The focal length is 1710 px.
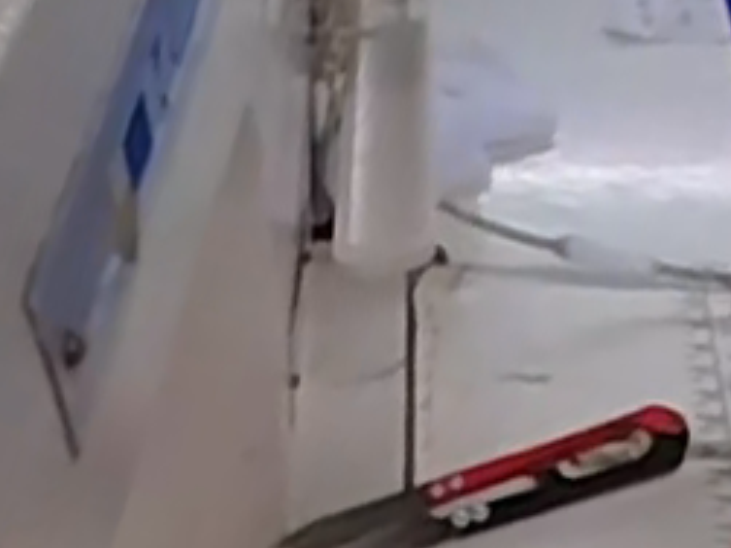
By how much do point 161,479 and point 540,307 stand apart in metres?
0.145

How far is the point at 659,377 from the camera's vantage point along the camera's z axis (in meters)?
0.474

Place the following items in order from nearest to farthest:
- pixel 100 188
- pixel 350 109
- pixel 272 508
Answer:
pixel 100 188 → pixel 272 508 → pixel 350 109

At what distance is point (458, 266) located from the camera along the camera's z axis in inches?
19.73

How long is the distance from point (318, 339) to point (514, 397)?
5.8cm

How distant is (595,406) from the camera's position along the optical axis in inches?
18.77

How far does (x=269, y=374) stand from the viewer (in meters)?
0.415

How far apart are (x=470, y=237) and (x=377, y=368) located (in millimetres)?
51

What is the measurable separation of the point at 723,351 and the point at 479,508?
103 mm

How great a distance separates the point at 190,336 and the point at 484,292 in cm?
12.9

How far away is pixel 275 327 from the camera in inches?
16.33

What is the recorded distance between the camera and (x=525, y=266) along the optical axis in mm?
504

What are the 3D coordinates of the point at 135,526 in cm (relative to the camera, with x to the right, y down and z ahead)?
(-5.4, 5.9, 39.9)

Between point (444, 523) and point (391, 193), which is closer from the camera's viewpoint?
point (444, 523)

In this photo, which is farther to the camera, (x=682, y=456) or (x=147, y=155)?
(x=682, y=456)

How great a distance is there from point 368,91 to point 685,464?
0.128 m

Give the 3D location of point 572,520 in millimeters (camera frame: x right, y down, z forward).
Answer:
(52, 61, 429)

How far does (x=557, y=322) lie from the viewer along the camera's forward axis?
49.5cm

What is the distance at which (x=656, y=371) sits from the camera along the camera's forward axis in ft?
1.559

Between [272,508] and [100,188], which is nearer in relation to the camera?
[100,188]

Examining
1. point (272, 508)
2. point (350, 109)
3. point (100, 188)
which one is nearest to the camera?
point (100, 188)

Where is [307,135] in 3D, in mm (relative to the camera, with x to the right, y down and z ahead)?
(-16, -37, 464)

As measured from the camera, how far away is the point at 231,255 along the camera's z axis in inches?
15.48
